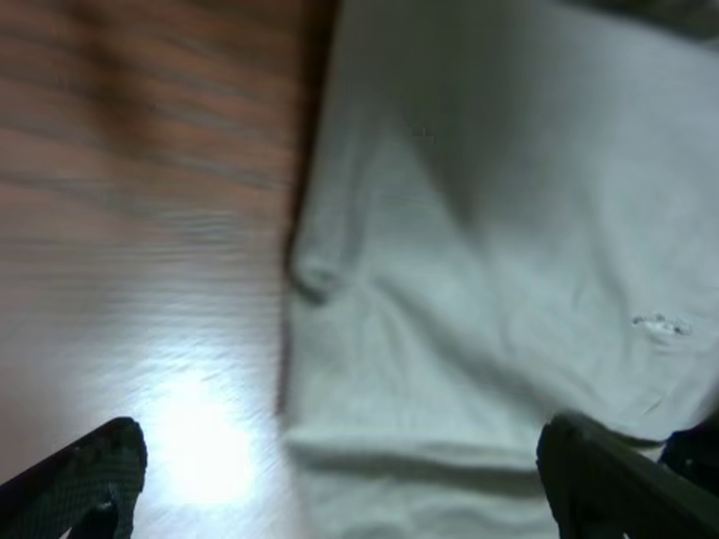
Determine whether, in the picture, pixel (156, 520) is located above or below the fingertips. below
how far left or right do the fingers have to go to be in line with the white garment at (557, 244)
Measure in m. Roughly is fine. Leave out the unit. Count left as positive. -0.09
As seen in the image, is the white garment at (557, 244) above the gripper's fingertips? yes
